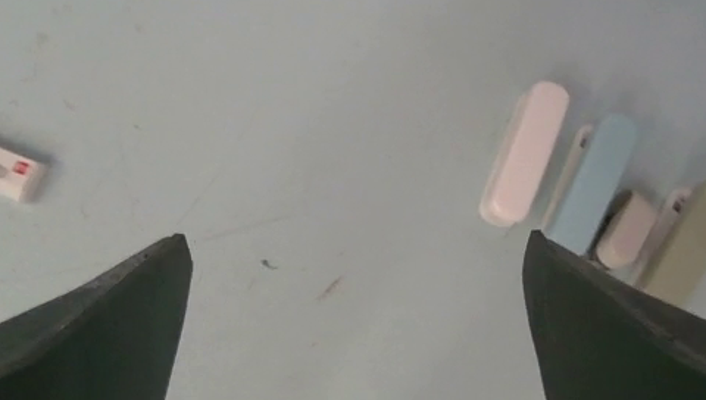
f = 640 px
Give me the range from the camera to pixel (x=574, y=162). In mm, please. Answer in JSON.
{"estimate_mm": 447}
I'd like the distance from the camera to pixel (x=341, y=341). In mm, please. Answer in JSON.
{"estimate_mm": 443}
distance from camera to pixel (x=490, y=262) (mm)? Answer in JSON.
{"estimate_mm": 459}
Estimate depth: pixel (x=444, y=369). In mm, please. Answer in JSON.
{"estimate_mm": 444}
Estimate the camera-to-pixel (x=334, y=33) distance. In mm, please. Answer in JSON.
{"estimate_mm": 483}
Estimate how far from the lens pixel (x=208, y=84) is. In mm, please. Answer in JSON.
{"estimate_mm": 469}
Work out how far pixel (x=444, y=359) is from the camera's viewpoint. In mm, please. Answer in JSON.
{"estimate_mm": 445}
